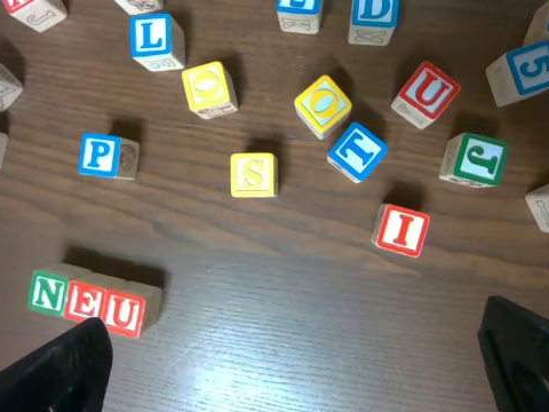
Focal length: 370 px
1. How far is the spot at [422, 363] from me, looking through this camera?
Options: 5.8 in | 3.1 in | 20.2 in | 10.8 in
10.8 in
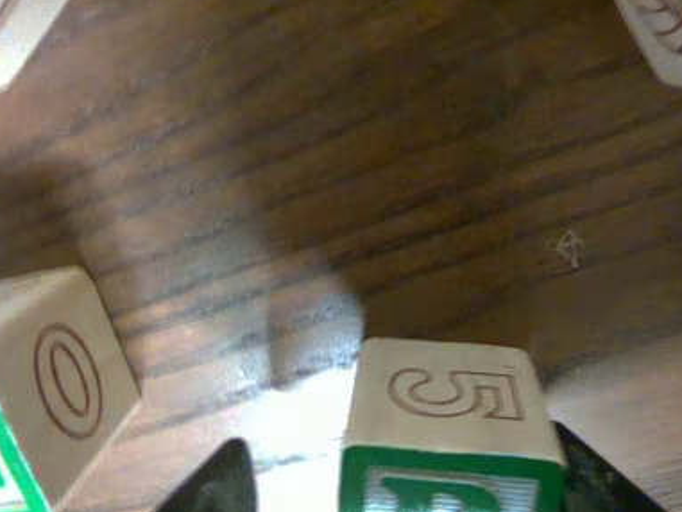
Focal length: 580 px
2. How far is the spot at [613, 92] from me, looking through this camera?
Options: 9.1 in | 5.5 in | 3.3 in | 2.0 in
3.3 in
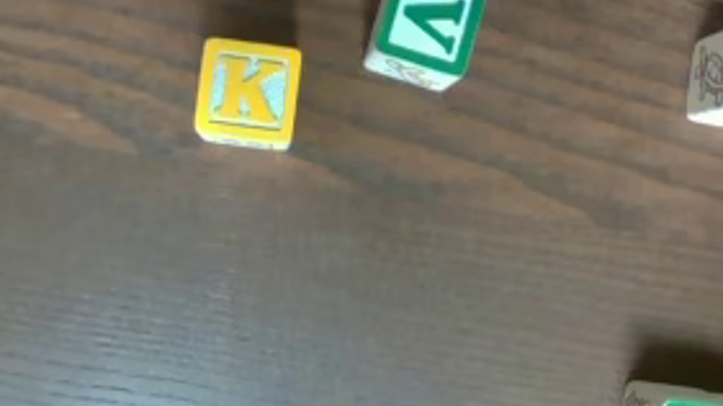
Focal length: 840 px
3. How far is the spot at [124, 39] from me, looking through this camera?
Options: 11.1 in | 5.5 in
11.1 in
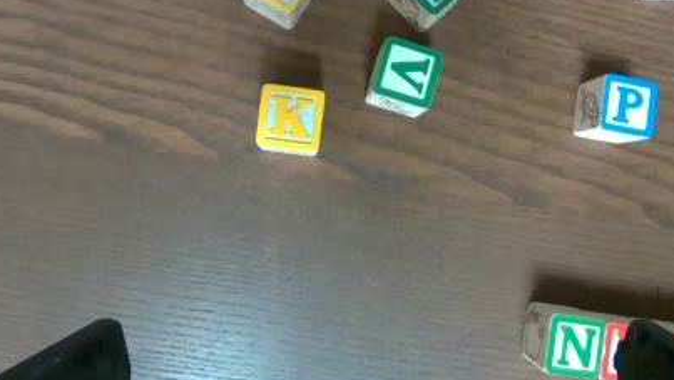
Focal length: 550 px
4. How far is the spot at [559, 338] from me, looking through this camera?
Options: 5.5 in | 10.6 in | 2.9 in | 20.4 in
10.6 in
